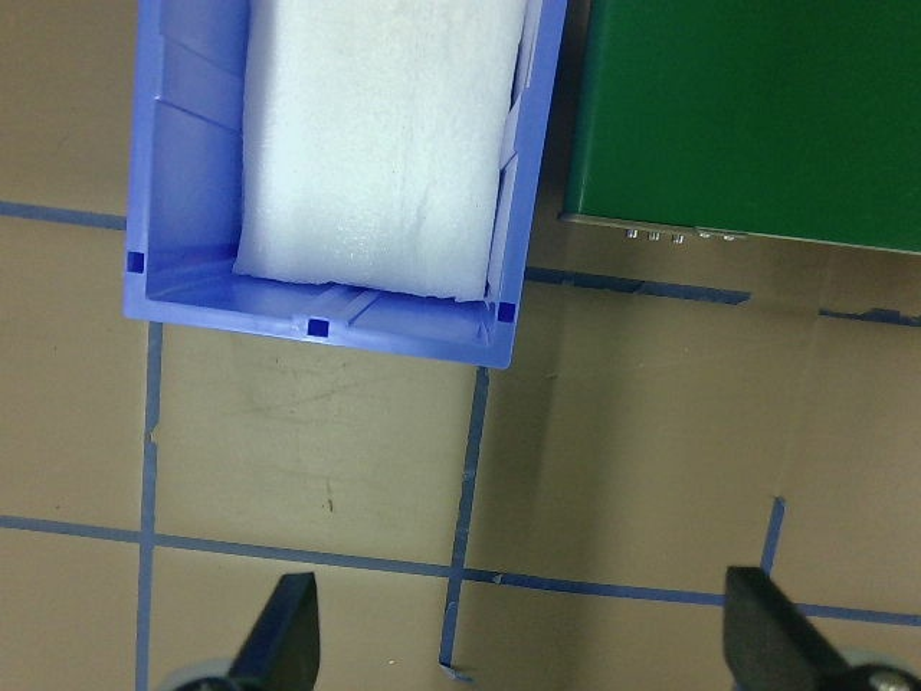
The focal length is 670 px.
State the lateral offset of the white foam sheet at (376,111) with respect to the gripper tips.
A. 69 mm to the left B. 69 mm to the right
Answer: A.
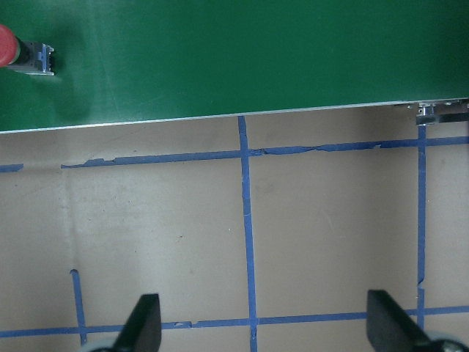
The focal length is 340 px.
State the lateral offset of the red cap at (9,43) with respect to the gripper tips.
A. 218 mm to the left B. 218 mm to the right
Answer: A.
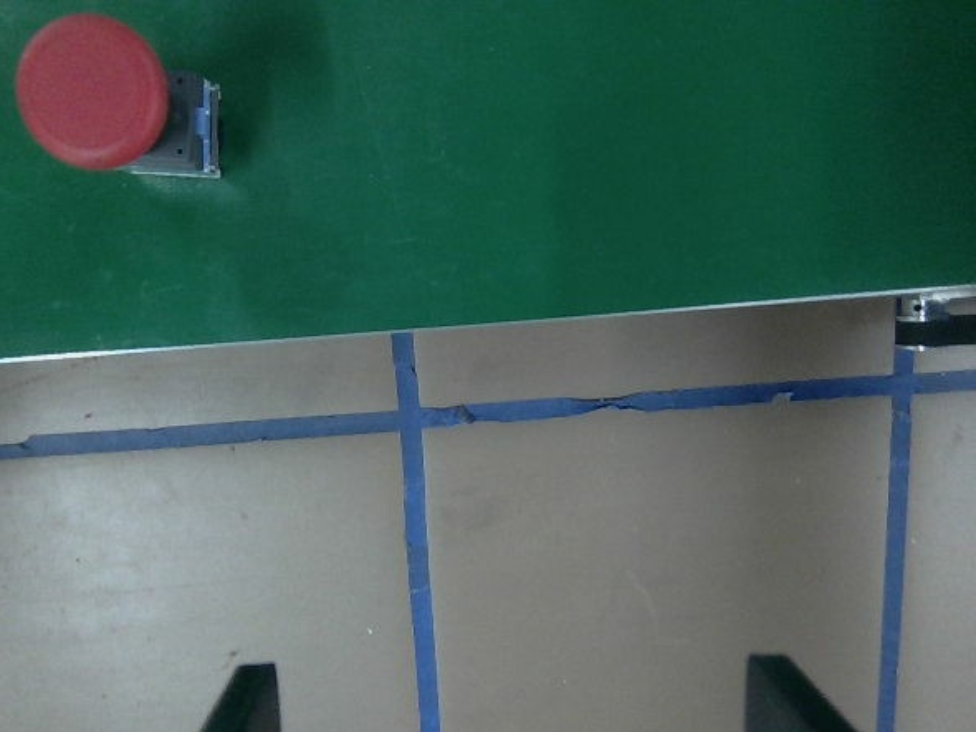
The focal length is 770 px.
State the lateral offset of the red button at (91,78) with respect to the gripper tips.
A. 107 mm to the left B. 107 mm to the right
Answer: A.
